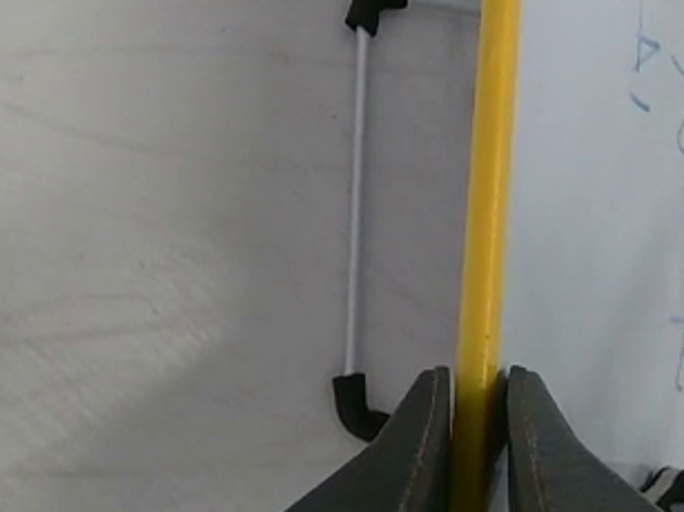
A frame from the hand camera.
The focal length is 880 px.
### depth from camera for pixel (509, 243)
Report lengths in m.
0.151 metres

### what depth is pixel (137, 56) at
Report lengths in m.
0.288 metres

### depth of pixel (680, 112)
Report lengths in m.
0.239 metres

